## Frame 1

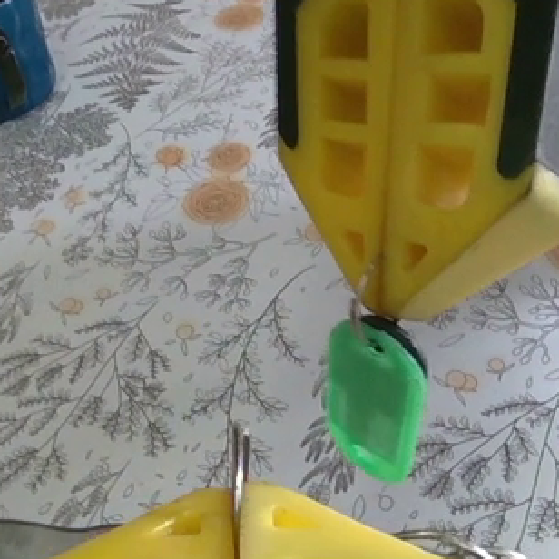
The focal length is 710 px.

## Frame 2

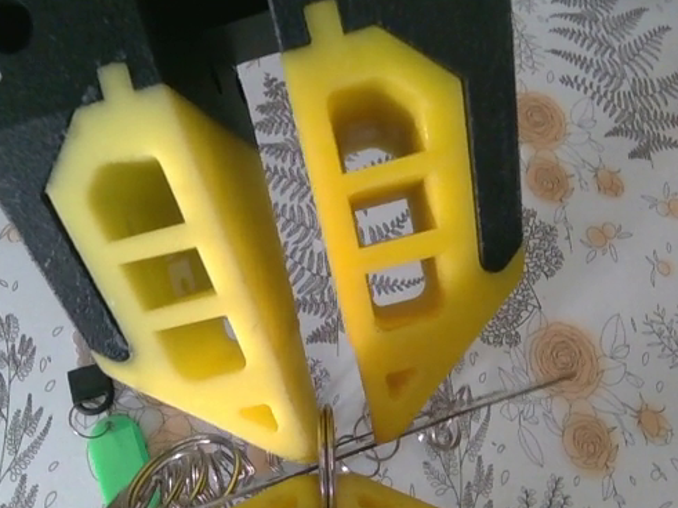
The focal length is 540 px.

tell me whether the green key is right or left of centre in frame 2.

Left

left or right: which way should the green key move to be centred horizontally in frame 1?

Left

